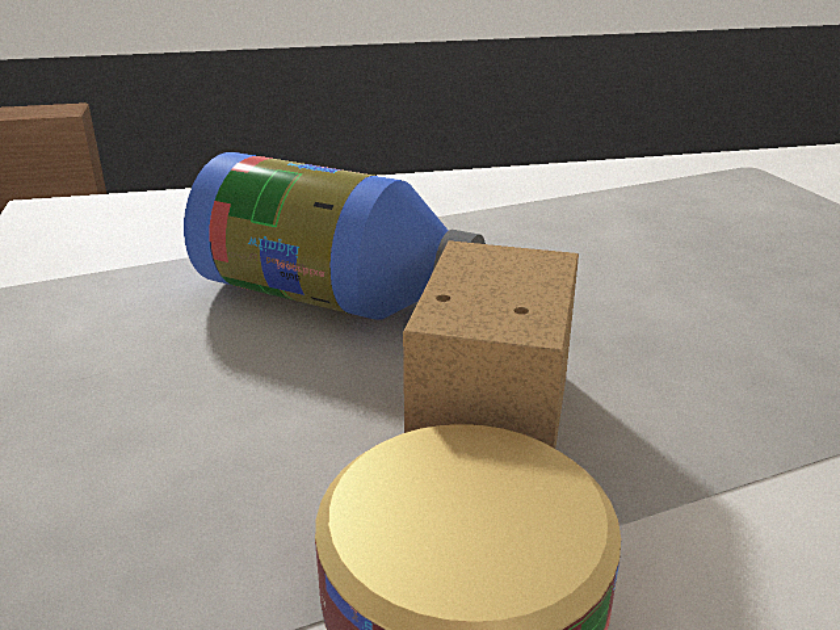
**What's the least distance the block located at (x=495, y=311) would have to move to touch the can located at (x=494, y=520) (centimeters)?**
0.9 cm.

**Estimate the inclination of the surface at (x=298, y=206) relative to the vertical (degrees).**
48°.

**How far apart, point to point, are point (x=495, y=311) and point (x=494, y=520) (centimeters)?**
7.8 cm.

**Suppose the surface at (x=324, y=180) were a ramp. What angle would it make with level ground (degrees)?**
11°.

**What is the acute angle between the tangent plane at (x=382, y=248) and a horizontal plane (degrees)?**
68°.

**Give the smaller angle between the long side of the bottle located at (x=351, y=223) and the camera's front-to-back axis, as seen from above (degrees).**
65°.

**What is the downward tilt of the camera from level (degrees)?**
30°.

